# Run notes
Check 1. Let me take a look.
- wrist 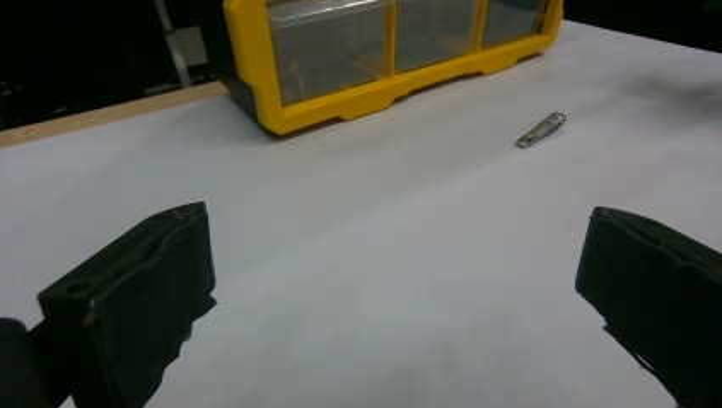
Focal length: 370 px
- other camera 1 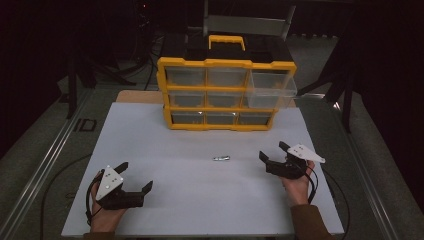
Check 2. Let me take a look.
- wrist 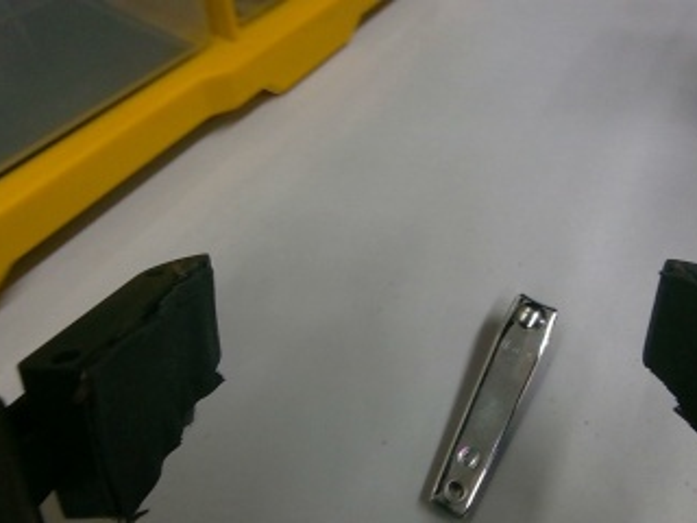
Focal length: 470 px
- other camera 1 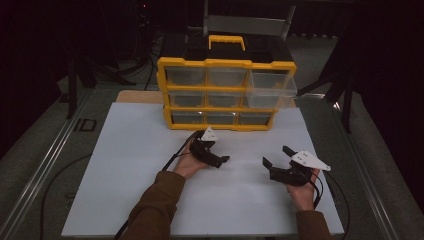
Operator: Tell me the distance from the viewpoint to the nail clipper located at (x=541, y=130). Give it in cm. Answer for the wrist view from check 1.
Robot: 31.1 cm
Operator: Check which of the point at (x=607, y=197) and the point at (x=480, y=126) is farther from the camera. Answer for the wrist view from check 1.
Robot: the point at (x=480, y=126)
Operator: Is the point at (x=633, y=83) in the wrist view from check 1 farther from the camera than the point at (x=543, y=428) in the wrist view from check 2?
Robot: yes
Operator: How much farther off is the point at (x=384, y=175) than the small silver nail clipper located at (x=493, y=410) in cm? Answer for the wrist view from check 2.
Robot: 5.6 cm
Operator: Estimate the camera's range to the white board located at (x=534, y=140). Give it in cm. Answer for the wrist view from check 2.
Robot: 17.6 cm
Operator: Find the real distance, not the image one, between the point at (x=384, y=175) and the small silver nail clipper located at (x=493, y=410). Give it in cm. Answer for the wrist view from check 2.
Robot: 8.8 cm
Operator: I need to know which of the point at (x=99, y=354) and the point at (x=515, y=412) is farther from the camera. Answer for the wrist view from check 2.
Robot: the point at (x=515, y=412)
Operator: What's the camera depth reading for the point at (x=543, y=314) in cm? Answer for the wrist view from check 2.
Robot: 11.8 cm
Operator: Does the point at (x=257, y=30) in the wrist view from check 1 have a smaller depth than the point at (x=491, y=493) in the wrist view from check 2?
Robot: no
